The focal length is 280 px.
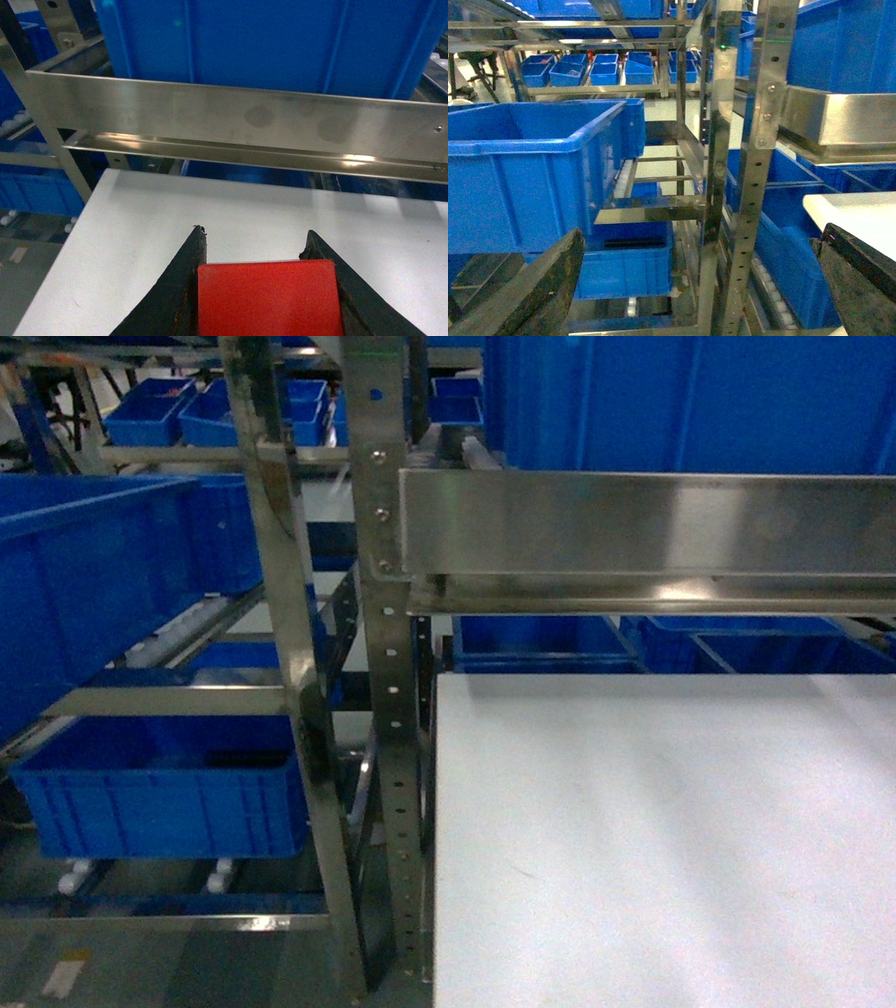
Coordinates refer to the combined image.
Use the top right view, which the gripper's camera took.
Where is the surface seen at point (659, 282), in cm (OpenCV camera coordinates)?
(-6.0, 32.5, 84.1)

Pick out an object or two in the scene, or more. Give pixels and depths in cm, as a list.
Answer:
- large deep blue bin (533, 175): 35.9 cm

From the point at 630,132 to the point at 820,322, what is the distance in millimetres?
691

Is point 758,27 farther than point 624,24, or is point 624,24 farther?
point 624,24

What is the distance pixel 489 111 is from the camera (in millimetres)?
724

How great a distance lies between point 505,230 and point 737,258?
51.9 cm

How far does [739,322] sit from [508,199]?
72.4 centimetres

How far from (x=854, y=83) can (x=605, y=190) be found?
47.9 cm

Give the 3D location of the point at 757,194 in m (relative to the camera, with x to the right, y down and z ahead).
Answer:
(0.168, 0.045, 0.612)

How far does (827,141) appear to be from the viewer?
0.396 metres

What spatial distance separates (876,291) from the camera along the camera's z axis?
76 mm

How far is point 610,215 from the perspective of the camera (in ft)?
1.862

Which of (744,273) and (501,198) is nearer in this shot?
(501,198)

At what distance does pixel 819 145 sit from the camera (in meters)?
0.433

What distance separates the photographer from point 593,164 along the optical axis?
1.509 feet

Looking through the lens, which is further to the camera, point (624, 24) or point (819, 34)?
point (624, 24)

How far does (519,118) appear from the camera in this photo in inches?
31.03

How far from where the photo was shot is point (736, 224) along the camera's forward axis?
0.658 metres
